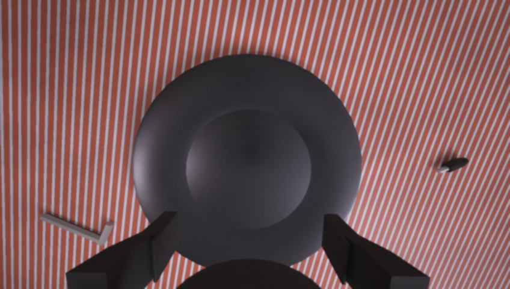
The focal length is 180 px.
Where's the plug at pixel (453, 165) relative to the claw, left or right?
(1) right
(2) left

1

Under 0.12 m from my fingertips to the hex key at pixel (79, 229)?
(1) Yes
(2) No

2

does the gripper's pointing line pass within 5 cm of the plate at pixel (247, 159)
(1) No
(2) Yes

2

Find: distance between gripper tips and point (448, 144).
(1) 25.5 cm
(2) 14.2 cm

1

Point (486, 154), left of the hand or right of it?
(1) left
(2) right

2

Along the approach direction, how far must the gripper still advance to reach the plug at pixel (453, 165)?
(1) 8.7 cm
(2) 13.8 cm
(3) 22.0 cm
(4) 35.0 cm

1

